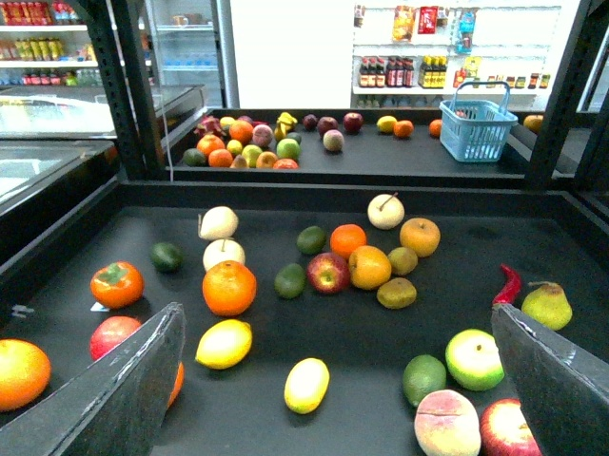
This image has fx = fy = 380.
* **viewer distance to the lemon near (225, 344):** 0.576 metres
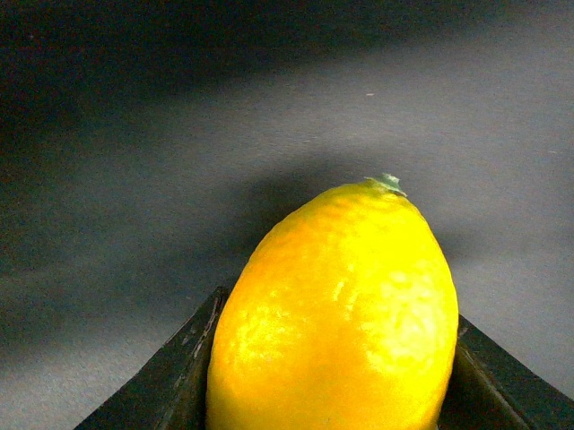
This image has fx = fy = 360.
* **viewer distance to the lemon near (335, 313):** 0.063 metres
